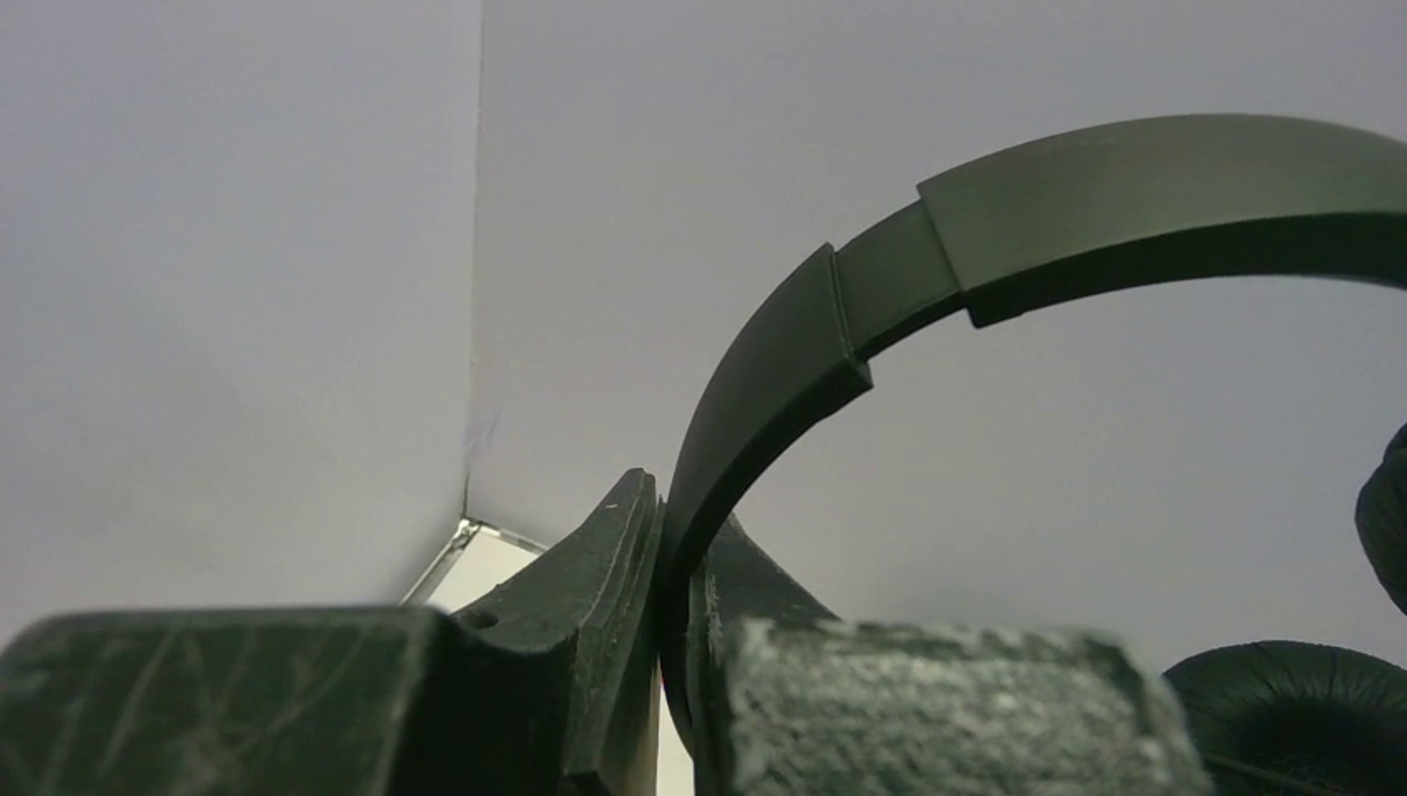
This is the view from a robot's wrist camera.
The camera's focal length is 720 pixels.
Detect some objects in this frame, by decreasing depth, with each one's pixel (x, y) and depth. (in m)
1. white panel: [488, 561]; 0.841 m
2. white panel: [1178, 470]; 0.566 m
3. white panel: [236, 239]; 0.387 m

